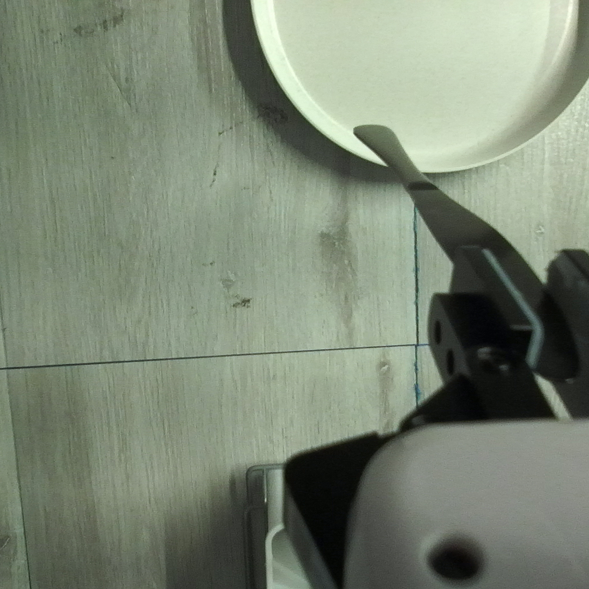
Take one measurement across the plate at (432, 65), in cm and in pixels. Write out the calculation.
Physical size ≈ 21.1 cm
Edges: (281, 86), (582, 86)
Size in the image = 582 - 281 = 301 px
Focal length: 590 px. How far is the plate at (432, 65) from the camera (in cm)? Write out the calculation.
Distance from the camera = focal length × physical size / size in the image = 590 × 21.1 / 301 = 41.4 cm
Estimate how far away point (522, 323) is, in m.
0.120
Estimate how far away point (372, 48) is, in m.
0.417
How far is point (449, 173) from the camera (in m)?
0.434
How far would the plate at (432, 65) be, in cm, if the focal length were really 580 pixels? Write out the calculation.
Distance from the camera = focal length × physical size / size in the image = 580 × 21.1 / 301 = 40.7 cm
